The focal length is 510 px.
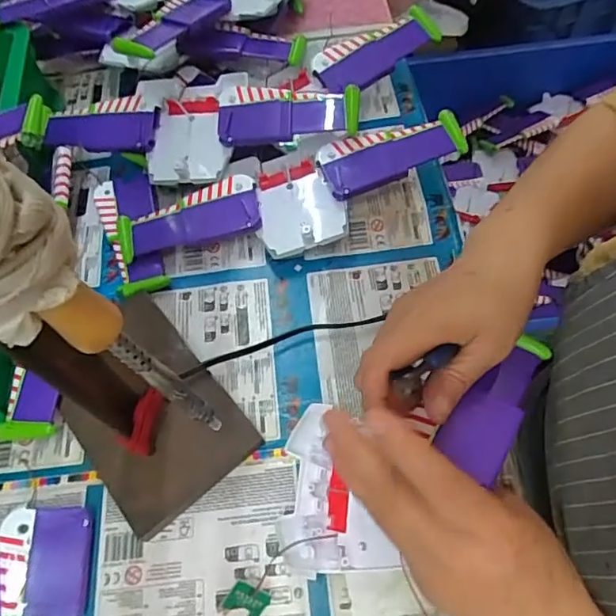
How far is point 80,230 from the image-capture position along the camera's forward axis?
0.455 m

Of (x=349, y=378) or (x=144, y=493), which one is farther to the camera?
(x=349, y=378)

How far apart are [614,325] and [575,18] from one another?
0.833 m

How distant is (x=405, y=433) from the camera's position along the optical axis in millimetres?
225

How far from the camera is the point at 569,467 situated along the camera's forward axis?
28.9cm

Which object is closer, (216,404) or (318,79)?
(216,404)

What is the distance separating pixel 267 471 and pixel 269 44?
0.385 m

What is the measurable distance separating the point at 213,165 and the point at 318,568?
321 mm

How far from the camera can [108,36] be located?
0.484 metres

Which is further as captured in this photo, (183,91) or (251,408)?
(183,91)

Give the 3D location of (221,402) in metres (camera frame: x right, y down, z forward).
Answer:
(-0.062, 0.067, 0.365)

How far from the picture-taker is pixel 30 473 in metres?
0.362

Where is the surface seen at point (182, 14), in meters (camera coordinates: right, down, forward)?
(-0.109, -0.255, 0.445)

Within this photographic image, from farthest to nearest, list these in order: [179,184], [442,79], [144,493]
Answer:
[442,79]
[179,184]
[144,493]

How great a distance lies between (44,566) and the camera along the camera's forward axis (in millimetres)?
320

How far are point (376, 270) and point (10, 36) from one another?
1.265 ft

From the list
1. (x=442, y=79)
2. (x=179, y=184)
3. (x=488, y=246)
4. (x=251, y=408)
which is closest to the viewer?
(x=488, y=246)

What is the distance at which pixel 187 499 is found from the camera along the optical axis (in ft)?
1.120

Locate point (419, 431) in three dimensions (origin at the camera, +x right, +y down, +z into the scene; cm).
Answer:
(5.7, 6.3, 26.4)

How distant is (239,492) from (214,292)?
159 millimetres

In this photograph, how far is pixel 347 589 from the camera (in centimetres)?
32.2

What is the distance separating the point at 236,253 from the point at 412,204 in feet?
0.515

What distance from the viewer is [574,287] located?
0.314 m
